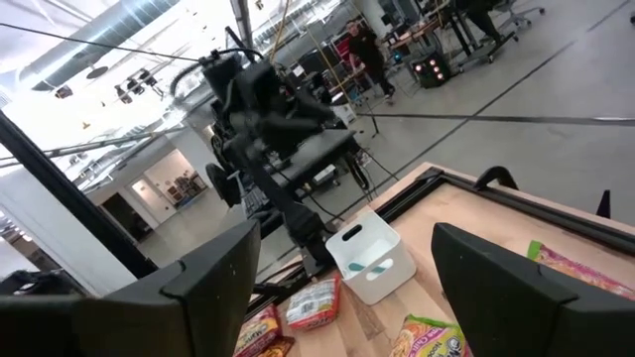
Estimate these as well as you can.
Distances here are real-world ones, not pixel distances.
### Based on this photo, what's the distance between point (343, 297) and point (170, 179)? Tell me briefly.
The distance of point (343, 297) from point (170, 179) is about 4.49 metres.

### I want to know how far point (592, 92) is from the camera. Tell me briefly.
Point (592, 92) has a depth from the camera of 2.29 metres.

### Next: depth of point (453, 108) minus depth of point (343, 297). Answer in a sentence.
How much farther point (453, 108) is than point (343, 297) from the camera: 2.95 metres.

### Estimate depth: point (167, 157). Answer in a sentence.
Seen from the camera, point (167, 157) lies at a depth of 4.57 metres.

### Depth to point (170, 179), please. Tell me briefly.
Along the camera's viewing axis, point (170, 179) is 4.62 metres out.

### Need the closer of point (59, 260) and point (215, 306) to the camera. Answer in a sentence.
Between point (59, 260) and point (215, 306), the one closer to the camera is point (215, 306).

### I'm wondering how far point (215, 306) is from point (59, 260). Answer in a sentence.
Point (215, 306) lies at a distance from point (59, 260) of about 4.57 metres.

